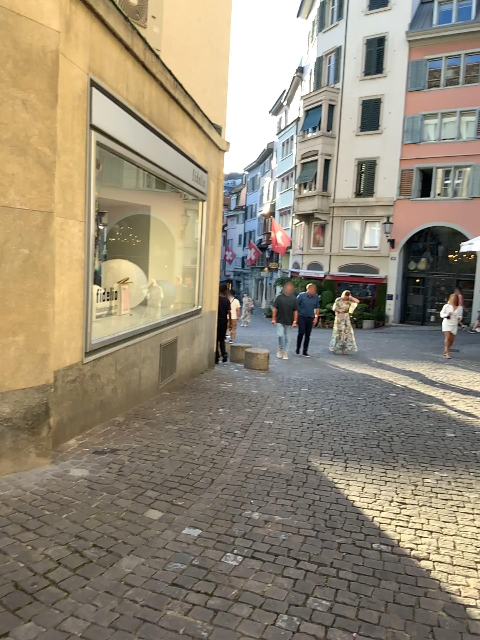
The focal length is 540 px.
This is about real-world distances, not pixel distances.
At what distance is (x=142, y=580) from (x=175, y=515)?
0.76m

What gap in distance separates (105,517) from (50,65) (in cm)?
291

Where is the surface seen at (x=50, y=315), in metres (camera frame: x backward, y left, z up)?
(-3.81, 1.34, -0.01)

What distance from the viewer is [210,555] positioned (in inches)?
110

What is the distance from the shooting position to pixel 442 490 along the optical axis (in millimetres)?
4008

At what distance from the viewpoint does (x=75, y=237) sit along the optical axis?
4305 millimetres

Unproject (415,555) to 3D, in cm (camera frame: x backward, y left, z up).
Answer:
(-296, -97, -134)

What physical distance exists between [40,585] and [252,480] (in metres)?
1.90

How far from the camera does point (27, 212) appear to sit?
3.46 m

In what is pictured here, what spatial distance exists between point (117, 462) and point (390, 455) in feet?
7.87

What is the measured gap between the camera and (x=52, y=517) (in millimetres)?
3020

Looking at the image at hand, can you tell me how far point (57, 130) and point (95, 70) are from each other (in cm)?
113

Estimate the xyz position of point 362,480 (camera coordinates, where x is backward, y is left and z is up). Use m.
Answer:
(-4.14, -0.96, -1.29)

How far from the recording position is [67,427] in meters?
4.39

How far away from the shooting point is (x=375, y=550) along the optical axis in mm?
2992

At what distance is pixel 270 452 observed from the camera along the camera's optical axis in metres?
4.70

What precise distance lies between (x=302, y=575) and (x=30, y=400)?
6.91 ft

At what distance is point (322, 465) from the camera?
14.6ft
